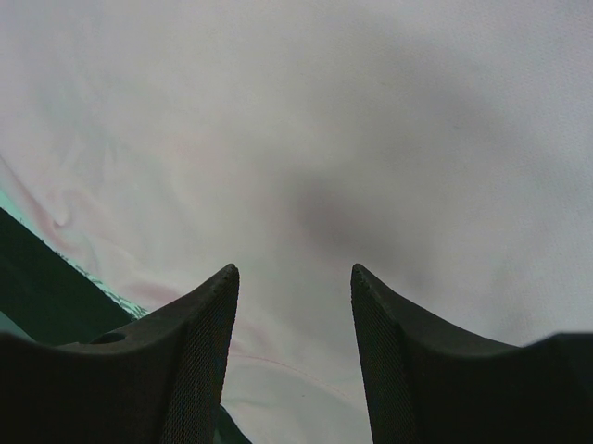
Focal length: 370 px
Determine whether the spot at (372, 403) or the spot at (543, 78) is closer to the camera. The nearer one is the spot at (372, 403).
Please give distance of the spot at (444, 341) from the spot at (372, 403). Approximately 4.2 centimetres.
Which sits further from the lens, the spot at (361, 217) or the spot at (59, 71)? I'd go with the spot at (59, 71).
